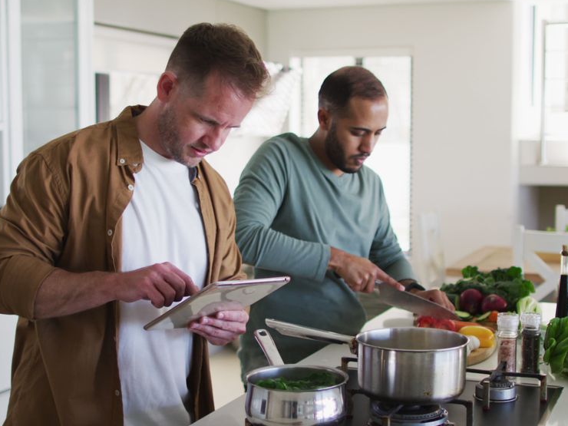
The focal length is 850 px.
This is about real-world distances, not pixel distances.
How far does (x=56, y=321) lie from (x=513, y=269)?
1.31m

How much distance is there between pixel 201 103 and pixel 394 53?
183 inches

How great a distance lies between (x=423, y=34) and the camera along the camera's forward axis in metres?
5.91

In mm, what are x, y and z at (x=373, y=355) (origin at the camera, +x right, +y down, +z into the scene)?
(140, 224, 1327)

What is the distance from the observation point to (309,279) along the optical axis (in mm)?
2218

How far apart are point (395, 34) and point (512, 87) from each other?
914 millimetres

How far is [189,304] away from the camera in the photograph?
1.43m

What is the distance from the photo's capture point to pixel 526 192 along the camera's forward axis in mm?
6210

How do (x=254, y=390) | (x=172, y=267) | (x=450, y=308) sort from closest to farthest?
1. (x=254, y=390)
2. (x=172, y=267)
3. (x=450, y=308)

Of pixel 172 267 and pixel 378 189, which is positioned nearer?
pixel 172 267

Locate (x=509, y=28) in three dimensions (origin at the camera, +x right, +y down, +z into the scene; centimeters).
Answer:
(151, -124, 567)

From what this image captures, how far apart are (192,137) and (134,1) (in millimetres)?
3534

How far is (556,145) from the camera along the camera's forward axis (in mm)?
6748

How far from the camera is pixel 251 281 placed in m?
1.41

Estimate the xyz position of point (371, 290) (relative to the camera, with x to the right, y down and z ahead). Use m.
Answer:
(0.21, 0.19, 2.09)

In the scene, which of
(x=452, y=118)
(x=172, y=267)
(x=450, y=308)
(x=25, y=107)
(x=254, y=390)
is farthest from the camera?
(x=452, y=118)

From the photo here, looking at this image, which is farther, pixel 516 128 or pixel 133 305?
pixel 516 128

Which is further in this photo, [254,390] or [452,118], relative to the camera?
[452,118]

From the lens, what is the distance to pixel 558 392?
60.7 inches

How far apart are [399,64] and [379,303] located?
3928mm

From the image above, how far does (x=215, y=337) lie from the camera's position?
164 centimetres

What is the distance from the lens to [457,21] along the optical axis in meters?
5.81

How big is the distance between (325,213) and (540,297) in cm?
193
